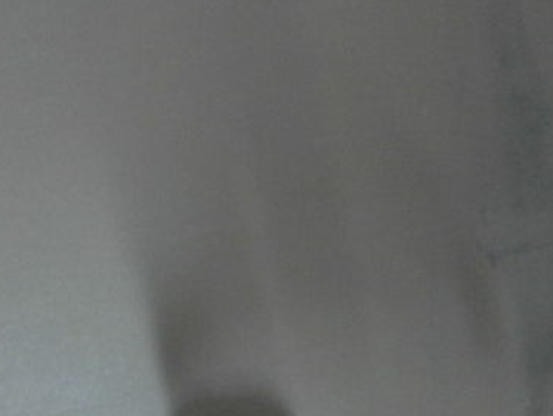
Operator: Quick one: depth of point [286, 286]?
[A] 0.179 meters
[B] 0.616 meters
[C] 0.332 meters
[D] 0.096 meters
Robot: A
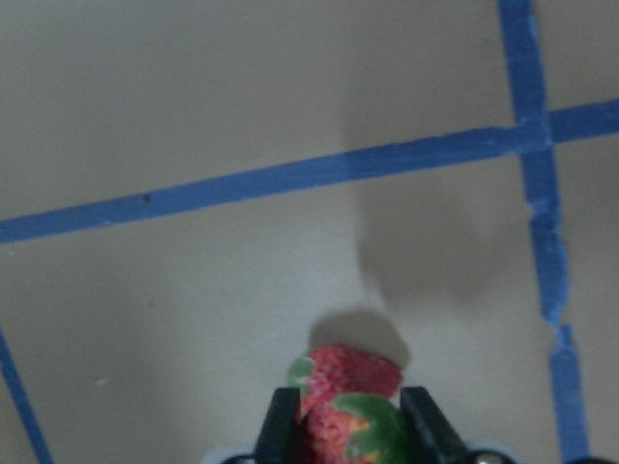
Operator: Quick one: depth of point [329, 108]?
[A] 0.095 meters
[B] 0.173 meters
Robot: B
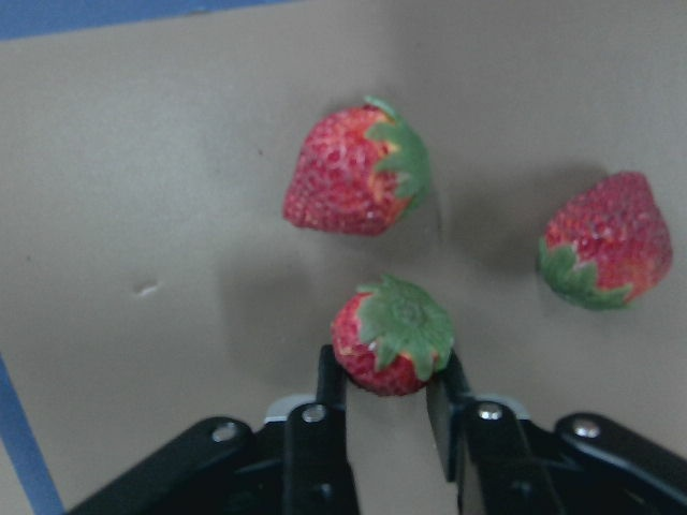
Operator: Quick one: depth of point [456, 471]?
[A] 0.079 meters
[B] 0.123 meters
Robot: B
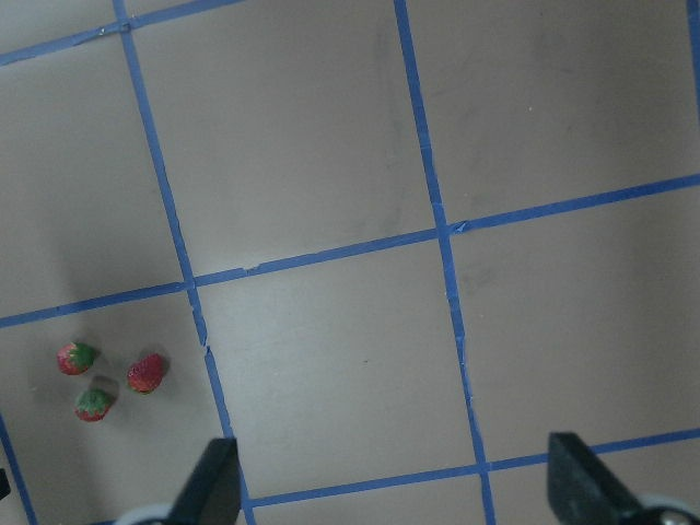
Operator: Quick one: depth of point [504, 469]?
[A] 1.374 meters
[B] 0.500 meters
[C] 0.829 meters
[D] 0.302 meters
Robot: B
